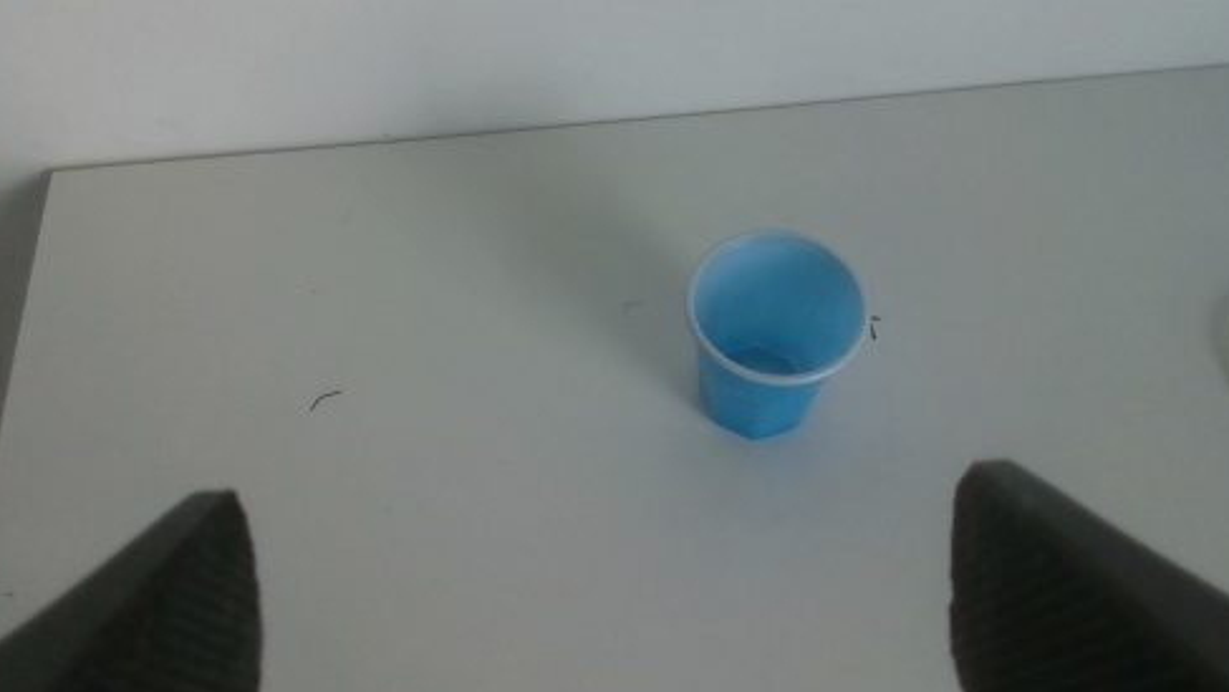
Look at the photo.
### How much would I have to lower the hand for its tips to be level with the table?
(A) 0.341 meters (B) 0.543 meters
A

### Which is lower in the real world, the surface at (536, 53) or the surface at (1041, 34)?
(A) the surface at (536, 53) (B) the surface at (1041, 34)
B

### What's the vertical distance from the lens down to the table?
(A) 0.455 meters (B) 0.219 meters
A

